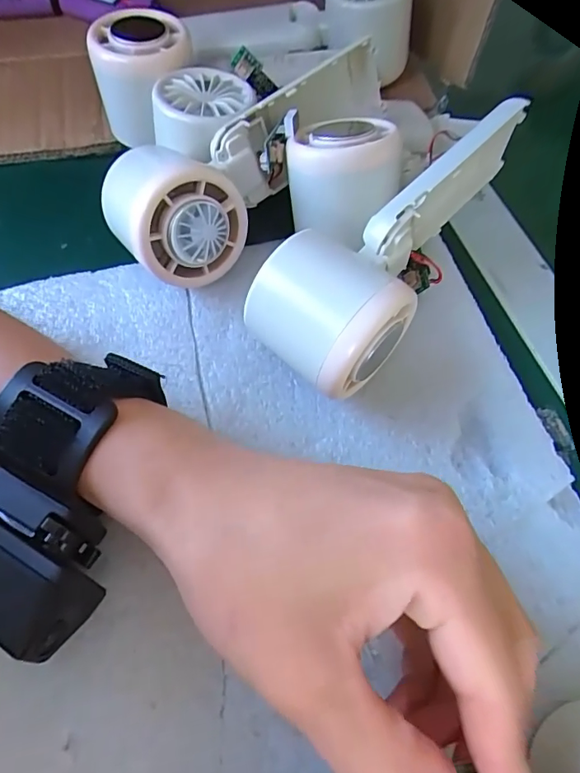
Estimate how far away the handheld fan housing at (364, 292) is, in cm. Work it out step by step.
Endpoints: (523, 98), (325, 394)
Actual size ≈ 16.7 cm
Size in the image = √((523 − 325)² + (394 − 98)²) = 356 px
Focal length ≈ 480 px
Distance = focal length × actual size / size in the image = 480 × 16.7 / 356 = 22.5 cm
